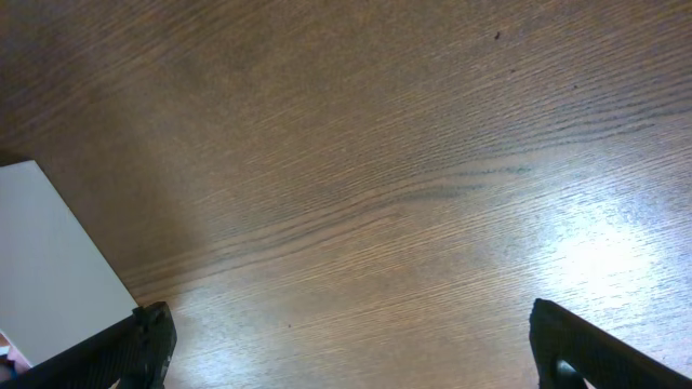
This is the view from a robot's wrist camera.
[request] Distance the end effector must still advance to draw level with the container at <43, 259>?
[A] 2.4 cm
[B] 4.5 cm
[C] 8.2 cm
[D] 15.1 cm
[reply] [D] 15.1 cm
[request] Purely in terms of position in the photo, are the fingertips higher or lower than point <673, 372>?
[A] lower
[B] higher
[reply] [B] higher
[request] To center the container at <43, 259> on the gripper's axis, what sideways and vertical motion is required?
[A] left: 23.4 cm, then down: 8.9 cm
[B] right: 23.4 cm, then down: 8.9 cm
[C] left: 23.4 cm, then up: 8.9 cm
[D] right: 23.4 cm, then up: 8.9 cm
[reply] [A] left: 23.4 cm, then down: 8.9 cm
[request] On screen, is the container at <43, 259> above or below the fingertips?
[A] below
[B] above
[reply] [B] above
